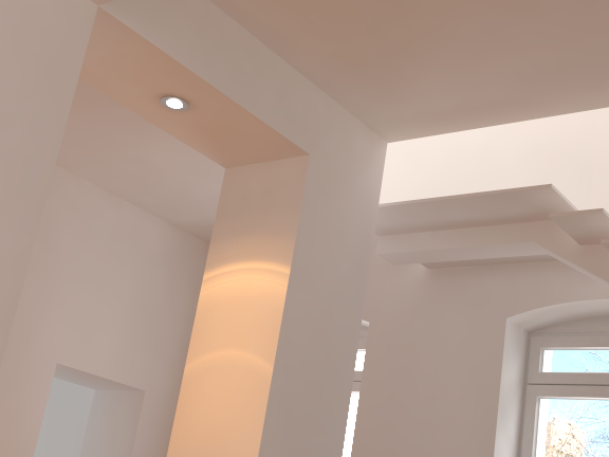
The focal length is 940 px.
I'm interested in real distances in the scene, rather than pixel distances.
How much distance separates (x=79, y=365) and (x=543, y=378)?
3397mm

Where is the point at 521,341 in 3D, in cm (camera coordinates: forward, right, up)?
(638, 149, -77)

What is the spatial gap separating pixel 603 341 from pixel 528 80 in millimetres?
2137

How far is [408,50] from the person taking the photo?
473 centimetres

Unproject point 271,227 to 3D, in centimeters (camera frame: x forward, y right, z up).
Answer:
(512, -18, 0)

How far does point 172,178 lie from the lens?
693cm

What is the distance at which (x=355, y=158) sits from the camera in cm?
549

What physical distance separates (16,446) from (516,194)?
388 cm

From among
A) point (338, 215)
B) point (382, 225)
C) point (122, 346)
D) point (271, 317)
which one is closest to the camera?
point (271, 317)

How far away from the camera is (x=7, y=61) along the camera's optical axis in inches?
144

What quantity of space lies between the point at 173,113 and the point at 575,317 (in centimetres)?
308

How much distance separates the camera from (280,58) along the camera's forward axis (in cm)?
501

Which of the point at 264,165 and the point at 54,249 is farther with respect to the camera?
the point at 54,249

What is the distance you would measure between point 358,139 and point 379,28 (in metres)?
1.06

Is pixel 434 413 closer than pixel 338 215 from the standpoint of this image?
No

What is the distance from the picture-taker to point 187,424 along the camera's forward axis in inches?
195

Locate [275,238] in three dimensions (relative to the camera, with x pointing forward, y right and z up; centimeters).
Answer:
(507, -16, -5)

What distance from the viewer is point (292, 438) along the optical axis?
4821mm

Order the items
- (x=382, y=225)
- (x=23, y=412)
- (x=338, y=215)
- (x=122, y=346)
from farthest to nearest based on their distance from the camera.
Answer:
1. (x=122, y=346)
2. (x=23, y=412)
3. (x=382, y=225)
4. (x=338, y=215)

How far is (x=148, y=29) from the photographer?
14.0 feet

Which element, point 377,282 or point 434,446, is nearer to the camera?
point 434,446

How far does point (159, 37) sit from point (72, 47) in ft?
1.68

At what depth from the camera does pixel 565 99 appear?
493 centimetres
